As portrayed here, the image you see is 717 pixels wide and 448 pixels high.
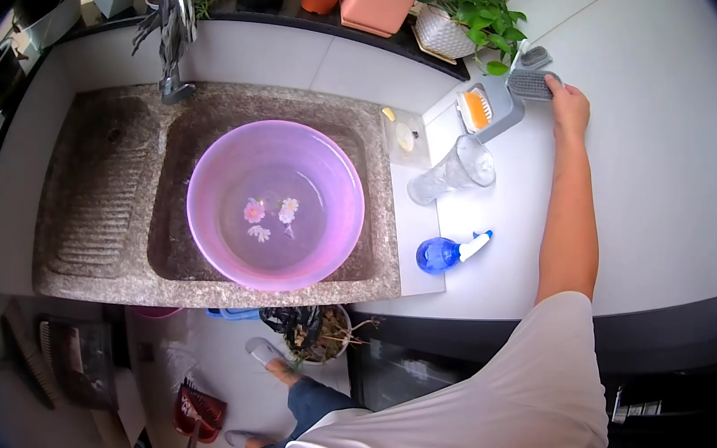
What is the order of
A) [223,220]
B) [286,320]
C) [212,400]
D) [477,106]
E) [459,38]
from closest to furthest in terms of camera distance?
[459,38] → [477,106] → [223,220] → [286,320] → [212,400]

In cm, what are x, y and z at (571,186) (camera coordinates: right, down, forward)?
(29.8, -5.9, 29.7)

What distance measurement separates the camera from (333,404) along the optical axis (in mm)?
551

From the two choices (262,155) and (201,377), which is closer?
(262,155)

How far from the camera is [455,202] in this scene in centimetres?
68.1

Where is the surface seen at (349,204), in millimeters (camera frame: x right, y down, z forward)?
(-21, -45, 643)

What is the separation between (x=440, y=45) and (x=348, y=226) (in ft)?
1.594

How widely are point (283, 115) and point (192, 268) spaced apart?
480 millimetres

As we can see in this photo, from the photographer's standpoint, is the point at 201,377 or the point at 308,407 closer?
the point at 308,407

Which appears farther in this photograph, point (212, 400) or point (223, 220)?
point (212, 400)

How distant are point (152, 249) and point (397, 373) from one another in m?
1.238

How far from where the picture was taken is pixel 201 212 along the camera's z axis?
0.517 meters

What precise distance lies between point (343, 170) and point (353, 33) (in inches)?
12.80

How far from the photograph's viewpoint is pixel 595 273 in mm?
271

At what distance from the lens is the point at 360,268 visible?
79.1 cm

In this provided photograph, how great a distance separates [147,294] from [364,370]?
3.691 ft

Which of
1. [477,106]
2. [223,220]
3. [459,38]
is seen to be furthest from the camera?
[223,220]

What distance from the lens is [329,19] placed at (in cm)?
47.0

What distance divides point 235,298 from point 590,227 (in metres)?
0.625

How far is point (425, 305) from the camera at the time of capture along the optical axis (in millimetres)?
758

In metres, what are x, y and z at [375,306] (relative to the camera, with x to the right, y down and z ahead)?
(0.069, 0.330, 1.067)

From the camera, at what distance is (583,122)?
0.981 ft

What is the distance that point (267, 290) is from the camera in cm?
51.4
